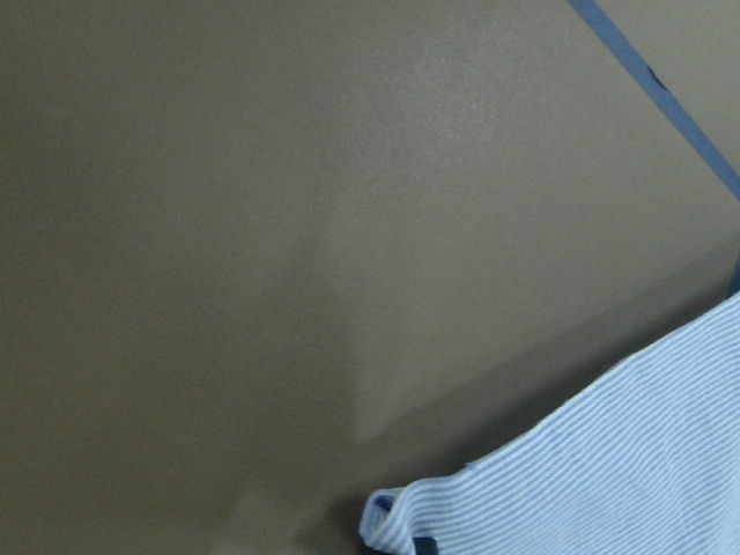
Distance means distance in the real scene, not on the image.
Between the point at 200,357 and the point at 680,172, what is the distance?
0.666 ft

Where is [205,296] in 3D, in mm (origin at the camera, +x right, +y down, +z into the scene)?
(-41, 4, 133)

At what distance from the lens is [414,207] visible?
161mm

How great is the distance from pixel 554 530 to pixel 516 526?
0.062 ft

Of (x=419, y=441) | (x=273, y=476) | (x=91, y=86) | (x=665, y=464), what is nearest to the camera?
(x=91, y=86)

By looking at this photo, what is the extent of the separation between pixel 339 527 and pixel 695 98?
21.7 cm

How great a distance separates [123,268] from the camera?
0.124 metres

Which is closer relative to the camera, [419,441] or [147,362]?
[147,362]

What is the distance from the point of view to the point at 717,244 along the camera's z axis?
0.237 metres

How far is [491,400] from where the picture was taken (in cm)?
17.7

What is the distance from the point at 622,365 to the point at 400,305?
93mm

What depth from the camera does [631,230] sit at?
0.209 m

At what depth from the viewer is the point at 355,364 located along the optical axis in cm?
15.3

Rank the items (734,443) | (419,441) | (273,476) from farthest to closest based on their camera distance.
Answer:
1. (734,443)
2. (419,441)
3. (273,476)

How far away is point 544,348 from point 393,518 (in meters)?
0.079

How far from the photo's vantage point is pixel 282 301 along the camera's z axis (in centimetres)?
14.3

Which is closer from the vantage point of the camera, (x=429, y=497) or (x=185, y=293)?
(x=185, y=293)

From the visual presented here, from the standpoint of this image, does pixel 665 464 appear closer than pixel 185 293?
No

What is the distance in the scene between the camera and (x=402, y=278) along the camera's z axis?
0.524ft

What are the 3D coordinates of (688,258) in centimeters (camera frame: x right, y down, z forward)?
(13.5, -0.9, 22.8)

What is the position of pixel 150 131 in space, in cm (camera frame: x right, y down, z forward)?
(-5.1, -3.5, 12.6)

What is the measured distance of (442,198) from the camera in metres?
0.166

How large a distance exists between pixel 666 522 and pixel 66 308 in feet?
0.732
